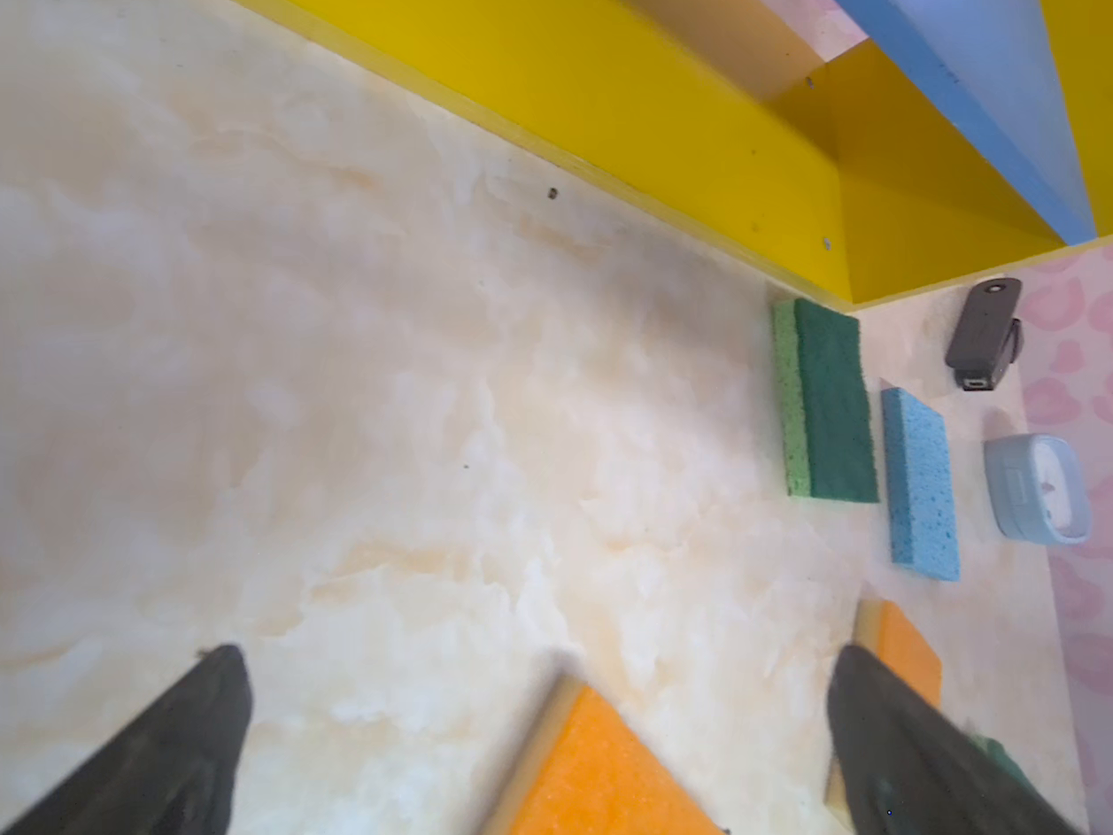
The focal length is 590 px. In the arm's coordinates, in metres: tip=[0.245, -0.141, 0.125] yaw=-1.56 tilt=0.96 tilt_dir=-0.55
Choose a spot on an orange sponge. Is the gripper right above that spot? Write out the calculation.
Orange sponge: pixel (593, 811)
Spot straight below the gripper: (293, 615)
Error right in the picture ~ 0.104 m
Error up in the picture ~ -0.065 m
Picture right, in the arm's axes = (cos(yaw), sin(yaw)) = (cos(-1.56), sin(-1.56)) = (0.011, -1.000)
Picture up, in the arm's axes = (-sin(yaw), cos(yaw)) = (1.000, 0.011)
Move = error right * picture right + error up * picture up = 0.104 * (0.011, -1.000) + (-0.065) * (1.000, 0.011) = (-0.064, -0.105) m
Goal = tip + move = (0.245, -0.141) + (-0.064, -0.105) = (0.181, -0.246) m
Length of the move = sqrt((-0.064)**2 + (-0.105)**2) = 0.123 m
Lined up (within 0.02 m)? 0.123 >= 0.02, so no
